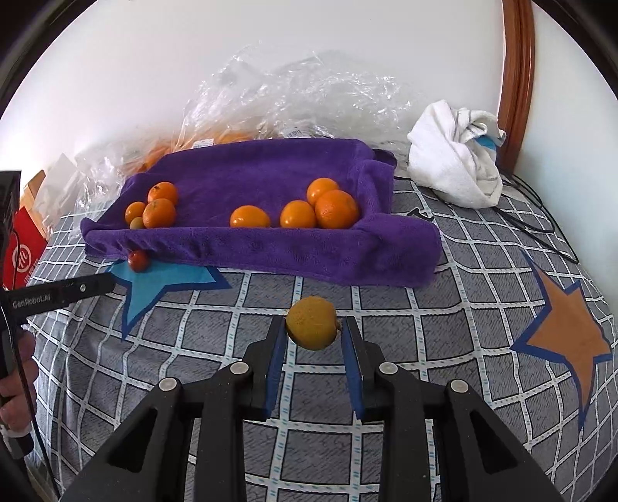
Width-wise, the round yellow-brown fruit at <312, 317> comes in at 2.4 centimetres.
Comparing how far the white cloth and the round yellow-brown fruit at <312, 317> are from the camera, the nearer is the round yellow-brown fruit.
